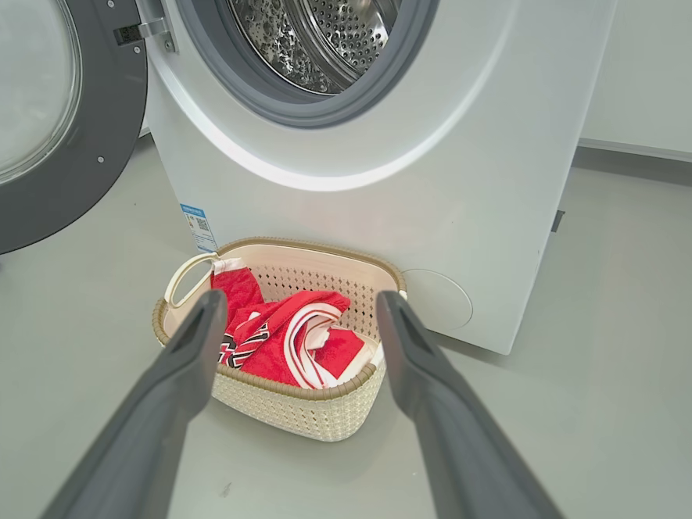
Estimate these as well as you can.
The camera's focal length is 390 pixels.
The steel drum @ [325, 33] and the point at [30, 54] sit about 32.8 centimetres from each other.
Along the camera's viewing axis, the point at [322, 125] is 48.1 centimetres out.
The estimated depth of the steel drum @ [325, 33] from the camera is 45.6 centimetres.
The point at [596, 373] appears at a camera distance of 51.3 centimetres.
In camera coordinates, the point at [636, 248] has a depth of 72.0 centimetres.
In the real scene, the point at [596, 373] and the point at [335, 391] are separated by 35.5 centimetres, point to point.
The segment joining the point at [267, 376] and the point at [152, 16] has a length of 48.8 centimetres.
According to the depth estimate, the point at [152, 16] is 48.9 centimetres from the camera.
